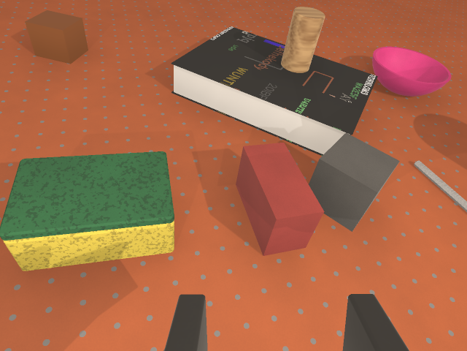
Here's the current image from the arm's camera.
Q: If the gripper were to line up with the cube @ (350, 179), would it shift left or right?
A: Right.
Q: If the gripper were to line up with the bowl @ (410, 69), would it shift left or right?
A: Right.
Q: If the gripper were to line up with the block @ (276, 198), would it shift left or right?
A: Right.
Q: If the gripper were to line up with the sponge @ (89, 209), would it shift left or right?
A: Left.
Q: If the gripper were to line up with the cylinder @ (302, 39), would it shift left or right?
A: Right.
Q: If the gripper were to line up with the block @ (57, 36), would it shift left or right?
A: Left.
